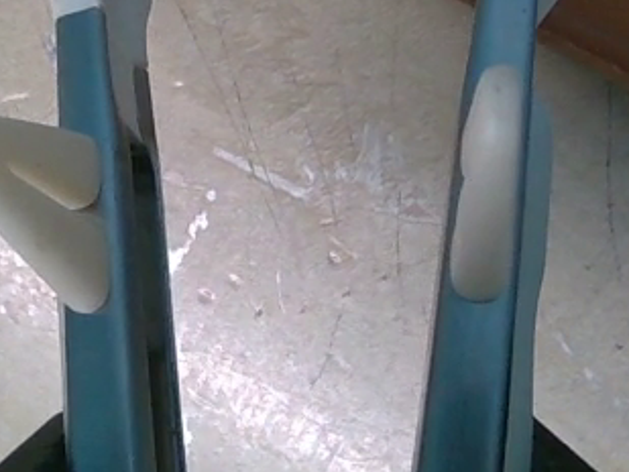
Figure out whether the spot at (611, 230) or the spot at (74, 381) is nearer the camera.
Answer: The spot at (74, 381), it seems.
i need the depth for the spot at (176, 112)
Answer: It's roughly 7.7 inches from the lens.
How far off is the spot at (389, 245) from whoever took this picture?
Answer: Somewhere near 7.6 inches.
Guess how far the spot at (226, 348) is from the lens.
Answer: Around 8.0 inches.
